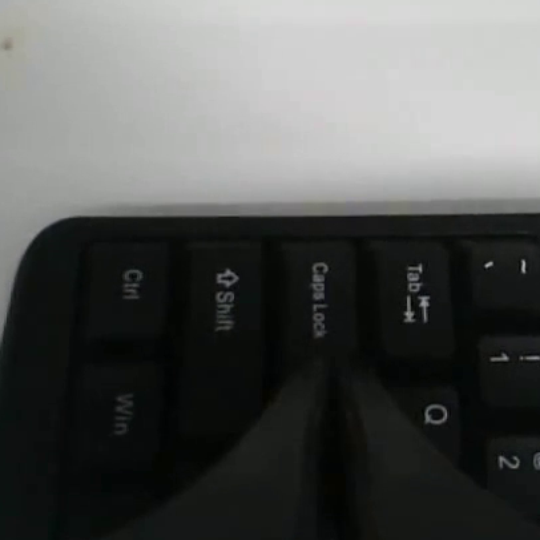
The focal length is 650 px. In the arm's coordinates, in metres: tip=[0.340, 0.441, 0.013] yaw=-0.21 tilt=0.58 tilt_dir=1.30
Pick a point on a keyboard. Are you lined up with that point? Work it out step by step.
Keyboard: at (530, 338)
Spot straight below the gripper: (324, 433)
Gap right in the picture ≈ 0.039 m
Gap up in the picture ≈ 0.020 m
Picture right, in the arm's axes = (cos(yaw), sin(yaw)) = (cos(-0.21), sin(-0.21)) = (0.978, -0.208)
Picture up, in the arm's axes = (-sin(yaw), cos(yaw)) = (0.208, 0.978)
Move = gap right × picture right + gap up × picture up = 0.039 × (0.978, -0.208) + 0.020 × (0.208, 0.978) = (0.042, 0.011) m
New position = tip + move = (0.340, 0.441) + (0.042, 0.011) = (0.382, 0.452) m
Length of the move = √(0.042² + 0.011²) = 0.043 m
Lined up (within 0.02 m)? 0.043 ≥ 0.02, so no
